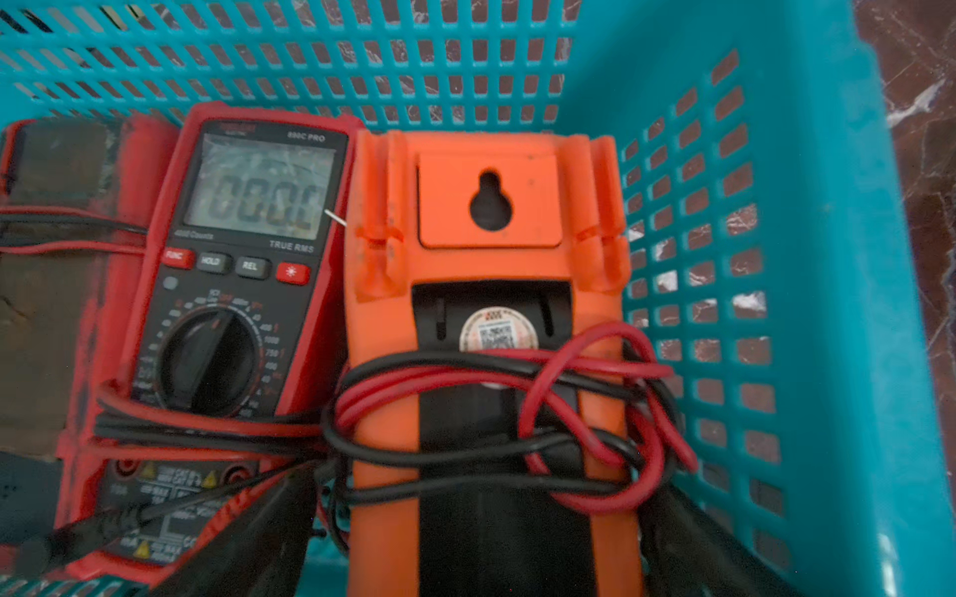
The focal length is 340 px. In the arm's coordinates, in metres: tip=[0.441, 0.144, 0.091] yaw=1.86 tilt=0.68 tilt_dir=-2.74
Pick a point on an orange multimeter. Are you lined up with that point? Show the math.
Orange multimeter: pixel (489, 255)
Spot straight below the gripper: (471, 485)
Error right in the picture ≈ 0.005 m
Error up in the picture ≈ 0.057 m
Picture right, in the arm's axes = (cos(yaw), sin(yaw)) = (cos(1.86), sin(1.86)) = (-0.285, 0.958)
Picture up, in the arm's axes = (-sin(yaw), cos(yaw)) = (-0.958, -0.285)
Move = error right × picture right + error up × picture up = 0.005 × (-0.285, 0.958) + 0.057 × (-0.958, -0.285) = (-0.056, -0.011) m
Target = tip + move = (0.441, 0.144) + (-0.056, -0.011) = (0.385, 0.133) m
Length of the move = √((-0.056)² + (-0.011)²) = 0.057 m
Lined up (within 0.02 m)? 0.057 ≥ 0.02, so no
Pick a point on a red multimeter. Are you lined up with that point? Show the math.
Red multimeter: pixel (234, 347)
Spot straight below the gripper: (471, 485)
Error right in the picture ≈ -0.089 m
Error up in the picture ≈ 0.036 m
Picture right, in the arm's axes = (cos(yaw), sin(yaw)) = (cos(1.86), sin(1.86)) = (-0.285, 0.958)
Picture up, in the arm's axes = (-sin(yaw), cos(yaw)) = (-0.958, -0.285)
Move = error right × picture right + error up × picture up = -0.089 × (-0.285, 0.958) + 0.036 × (-0.958, -0.285) = (-0.009, -0.096) m
Target = tip + move = (0.441, 0.144) + (-0.009, -0.096) = (0.432, 0.048) m
Length of the move = √((-0.009)² + (-0.096)²) = 0.096 m
Lined up (within 0.02 m)? 0.096 ≥ 0.02, so no
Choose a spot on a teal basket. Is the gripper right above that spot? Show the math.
Teal basket: pixel (732, 92)
Spot straight below the gripper: (471, 485)
Error right in the picture ≈ 0.075 m
Error up in the picture ≈ 0.103 m
Picture right, in the arm's axes = (cos(yaw), sin(yaw)) = (cos(1.86), sin(1.86)) = (-0.285, 0.958)
Picture up, in the arm's axes = (-sin(yaw), cos(yaw)) = (-0.958, -0.285)
Move = error right × picture right + error up × picture up = 0.075 × (-0.285, 0.958) + 0.103 × (-0.958, -0.285) = (-0.120, 0.042) m
Target = tip + move = (0.441, 0.144) + (-0.120, 0.042) = (0.321, 0.186) m
Length of the move = √((-0.120)² + 0.042²) = 0.127 m
Lined up (within 0.02 m)? 0.127 ≥ 0.02, so no
